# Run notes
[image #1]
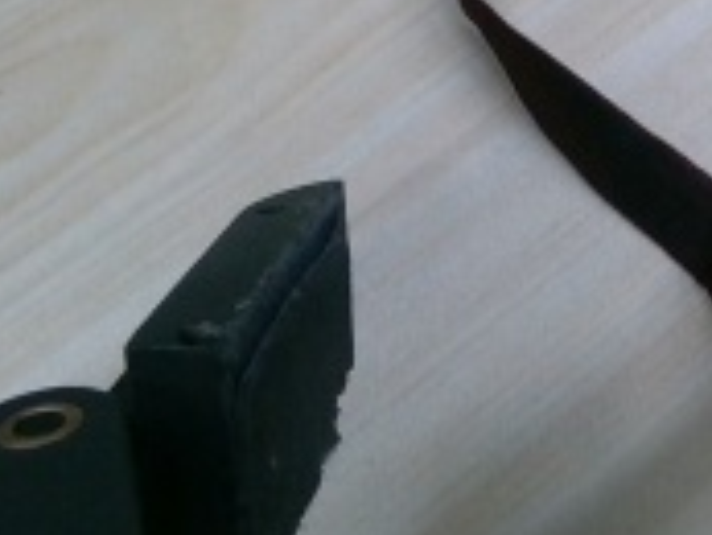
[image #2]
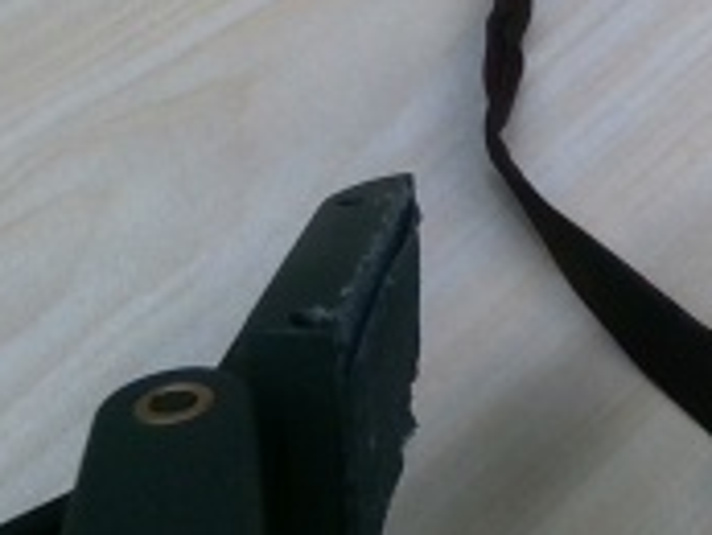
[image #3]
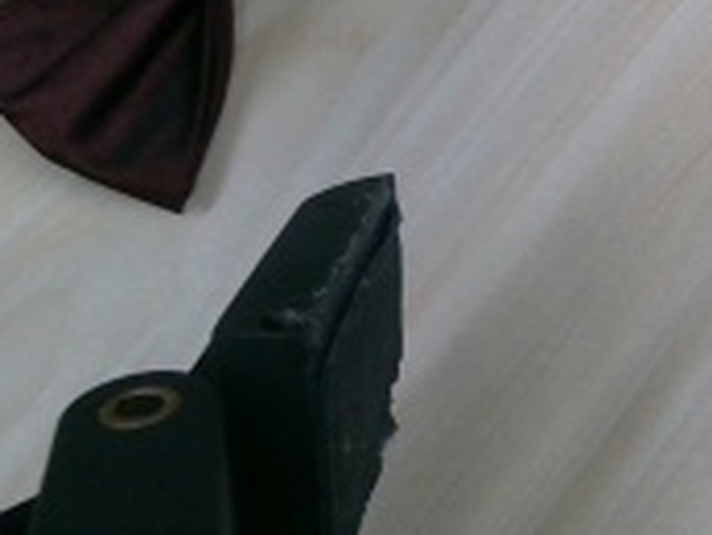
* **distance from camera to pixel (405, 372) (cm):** 18.5
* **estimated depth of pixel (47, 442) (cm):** 19.8
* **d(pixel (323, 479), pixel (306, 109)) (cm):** 13.2
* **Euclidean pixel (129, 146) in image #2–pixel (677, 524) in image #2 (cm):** 11.1
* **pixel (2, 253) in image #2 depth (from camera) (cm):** 16.4
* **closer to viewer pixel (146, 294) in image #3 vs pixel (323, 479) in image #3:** pixel (323, 479) in image #3
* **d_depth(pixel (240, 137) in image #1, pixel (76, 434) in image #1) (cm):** 8.9
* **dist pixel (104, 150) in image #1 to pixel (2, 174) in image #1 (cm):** 1.7
